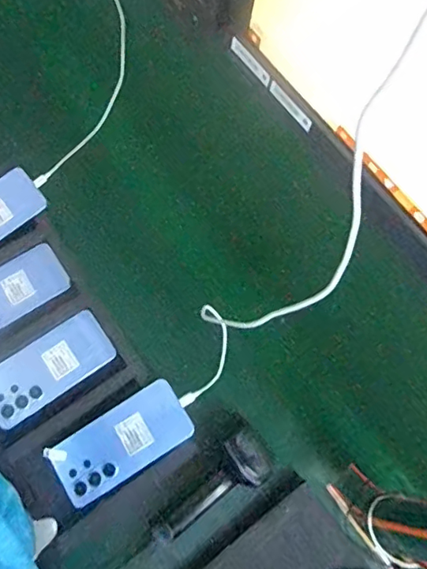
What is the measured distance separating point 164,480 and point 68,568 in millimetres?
142

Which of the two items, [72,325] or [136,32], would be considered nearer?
[136,32]

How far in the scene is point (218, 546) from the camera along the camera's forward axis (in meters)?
0.647

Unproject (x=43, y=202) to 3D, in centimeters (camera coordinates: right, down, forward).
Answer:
(-24.0, -11.6, 70.5)

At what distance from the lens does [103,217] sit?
0.702 meters

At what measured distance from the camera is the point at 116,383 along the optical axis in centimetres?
67.8

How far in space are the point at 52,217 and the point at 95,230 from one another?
0.065m

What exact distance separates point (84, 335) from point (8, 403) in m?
0.126

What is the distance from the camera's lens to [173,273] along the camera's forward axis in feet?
2.304

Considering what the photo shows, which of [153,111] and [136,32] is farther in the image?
[153,111]

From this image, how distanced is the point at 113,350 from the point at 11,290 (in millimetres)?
161

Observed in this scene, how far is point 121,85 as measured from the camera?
2.090ft

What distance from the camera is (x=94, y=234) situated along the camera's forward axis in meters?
0.703

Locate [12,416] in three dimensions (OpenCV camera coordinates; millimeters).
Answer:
(-252, 162, 646)

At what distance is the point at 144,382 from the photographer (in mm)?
679

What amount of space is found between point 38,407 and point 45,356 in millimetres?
64

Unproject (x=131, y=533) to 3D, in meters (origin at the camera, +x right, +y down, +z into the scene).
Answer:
(-0.099, 0.287, 0.631)

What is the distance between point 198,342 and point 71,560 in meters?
0.288

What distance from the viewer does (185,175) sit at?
0.685 meters

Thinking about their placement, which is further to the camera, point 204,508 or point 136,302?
point 136,302

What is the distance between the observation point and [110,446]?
651 millimetres
